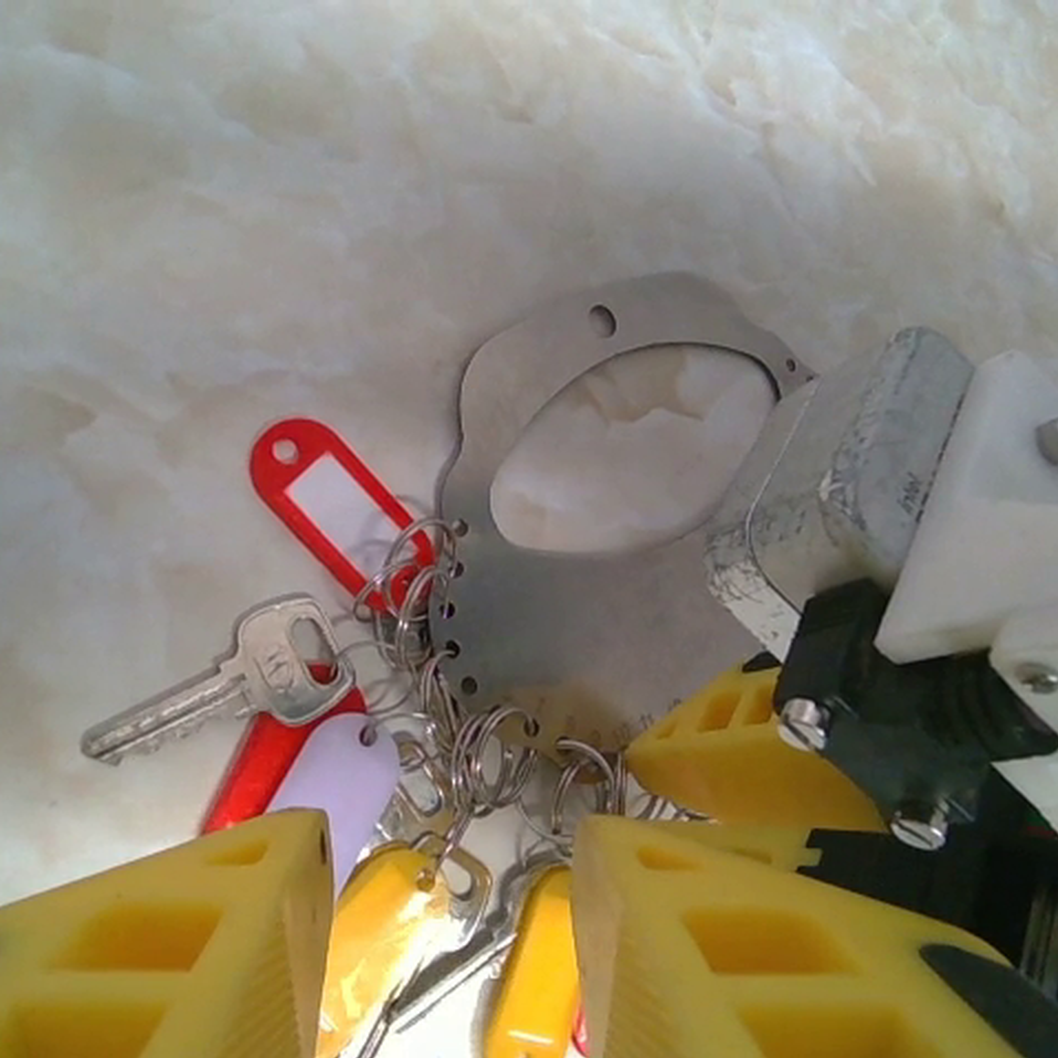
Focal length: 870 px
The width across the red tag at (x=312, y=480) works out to 0.022m.
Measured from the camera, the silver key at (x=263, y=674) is 0.178m away.
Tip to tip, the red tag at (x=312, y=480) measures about 0.037m.
